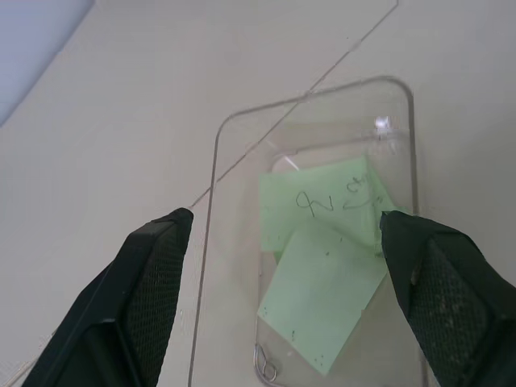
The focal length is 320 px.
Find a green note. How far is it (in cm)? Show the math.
Pixel: (326, 278)
Edges: (289, 341), (347, 238)
Size in pixels = √((347 − 289)² + (341 − 238)²) = 118 px
Physical size ≈ 6.2 cm
Distance from the camera = focal length × physical size ÷ size in pixels = 320 × 6.2 ÷ 118 = 16.8 cm
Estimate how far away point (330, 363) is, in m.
0.151
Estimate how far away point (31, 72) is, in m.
0.478
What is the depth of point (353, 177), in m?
0.170
